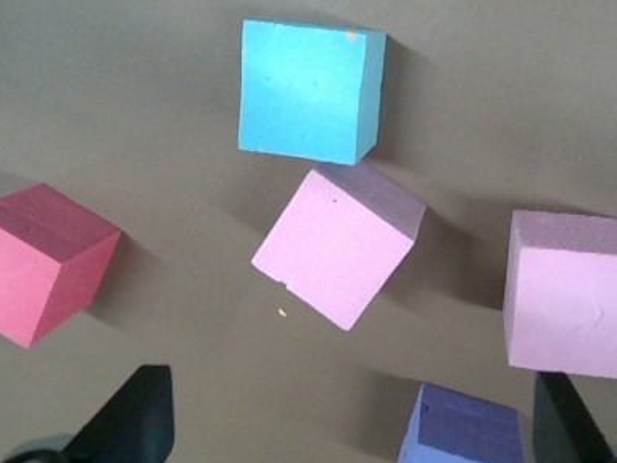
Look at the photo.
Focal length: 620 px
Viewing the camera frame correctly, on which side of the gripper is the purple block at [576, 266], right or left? right
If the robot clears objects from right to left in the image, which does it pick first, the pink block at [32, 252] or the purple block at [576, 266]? the purple block
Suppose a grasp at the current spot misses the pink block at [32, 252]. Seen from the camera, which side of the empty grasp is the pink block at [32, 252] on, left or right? left
